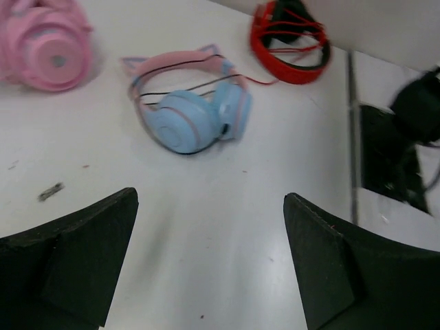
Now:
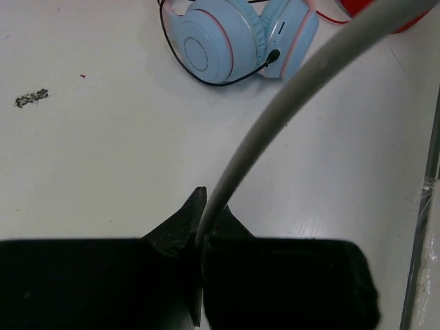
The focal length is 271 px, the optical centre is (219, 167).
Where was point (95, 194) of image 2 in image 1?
hidden
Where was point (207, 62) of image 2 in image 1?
[179, 141]
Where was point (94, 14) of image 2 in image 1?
[83, 115]
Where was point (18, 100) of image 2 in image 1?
[41, 195]
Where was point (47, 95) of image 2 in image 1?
[61, 187]
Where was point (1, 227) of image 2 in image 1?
hidden
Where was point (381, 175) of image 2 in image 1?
[320, 193]
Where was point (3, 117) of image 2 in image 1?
[33, 212]
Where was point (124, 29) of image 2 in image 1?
[108, 122]
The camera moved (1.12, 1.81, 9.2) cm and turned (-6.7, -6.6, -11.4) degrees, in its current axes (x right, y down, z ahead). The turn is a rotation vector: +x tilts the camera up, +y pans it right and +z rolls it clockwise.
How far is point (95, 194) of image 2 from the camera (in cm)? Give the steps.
Same point in image 1: hidden, so can't triangulate
Estimated depth ≈ 22.2 cm
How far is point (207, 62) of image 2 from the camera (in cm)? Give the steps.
Same point in image 1: (179, 141)
Lens distortion: small
With the camera's turn undone = (179, 141) rotated by (6.7, 6.6, 11.4) degrees = (219, 105)
Parallax in y = 105 − 62 = 43 px
Pixels from centre = 105 − 167 = -62 px
Depth = (focal length × move down − pixels from centre × move ahead) ÷ parallax = (271 × 1.81 − (-62) × 9.2) ÷ 43 = (490.51 − (-570.4)) ÷ 43 = 1060.91 ÷ 43 = 24.7 cm
